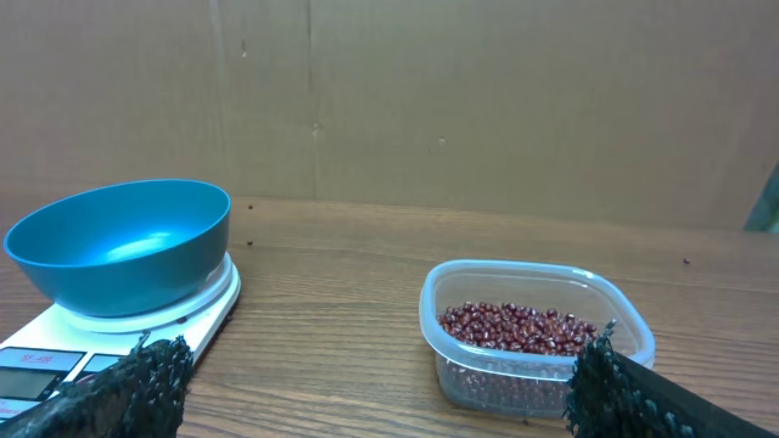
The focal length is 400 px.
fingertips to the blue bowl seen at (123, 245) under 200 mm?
No.
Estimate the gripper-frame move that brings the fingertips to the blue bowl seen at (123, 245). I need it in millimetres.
Left by 271 mm, down by 121 mm, forward by 279 mm.
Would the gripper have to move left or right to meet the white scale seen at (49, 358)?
Left.
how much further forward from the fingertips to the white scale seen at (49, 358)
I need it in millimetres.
Around 154 mm.
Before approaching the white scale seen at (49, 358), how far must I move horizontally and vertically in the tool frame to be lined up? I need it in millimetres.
Left by 259 mm, down by 152 mm.
